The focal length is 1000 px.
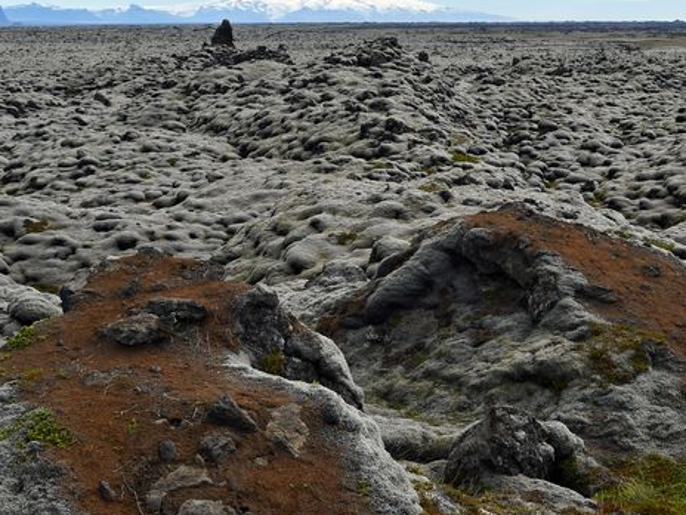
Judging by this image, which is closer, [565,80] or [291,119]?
[291,119]

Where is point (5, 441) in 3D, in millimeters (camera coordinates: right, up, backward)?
(-3376, -1840, -10847)

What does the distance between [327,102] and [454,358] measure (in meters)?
33.6

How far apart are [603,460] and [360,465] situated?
462 cm

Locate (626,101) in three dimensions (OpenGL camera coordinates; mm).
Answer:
(18129, 9986, -62402)

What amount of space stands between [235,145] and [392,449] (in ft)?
114

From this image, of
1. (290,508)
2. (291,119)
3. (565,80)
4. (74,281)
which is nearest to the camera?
(290,508)

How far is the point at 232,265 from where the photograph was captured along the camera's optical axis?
27.6 meters

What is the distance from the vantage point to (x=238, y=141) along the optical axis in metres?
48.4

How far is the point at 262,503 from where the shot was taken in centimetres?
1041

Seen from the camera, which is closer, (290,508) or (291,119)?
(290,508)

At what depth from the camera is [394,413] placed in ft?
54.5

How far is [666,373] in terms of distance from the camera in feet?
51.6

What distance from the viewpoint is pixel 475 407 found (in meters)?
16.3

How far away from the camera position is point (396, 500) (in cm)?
1080

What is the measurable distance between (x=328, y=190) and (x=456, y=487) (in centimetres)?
1977

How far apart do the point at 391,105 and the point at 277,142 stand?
606 cm

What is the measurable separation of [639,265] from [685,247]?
5117 mm

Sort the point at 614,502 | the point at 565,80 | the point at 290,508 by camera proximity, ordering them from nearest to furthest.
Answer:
the point at 290,508 → the point at 614,502 → the point at 565,80

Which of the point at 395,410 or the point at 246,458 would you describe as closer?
the point at 246,458

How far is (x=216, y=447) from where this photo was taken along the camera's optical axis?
35.9ft

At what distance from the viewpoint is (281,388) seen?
1240 centimetres

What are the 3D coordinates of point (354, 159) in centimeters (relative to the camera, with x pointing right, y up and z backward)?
(44, 375, -3828)
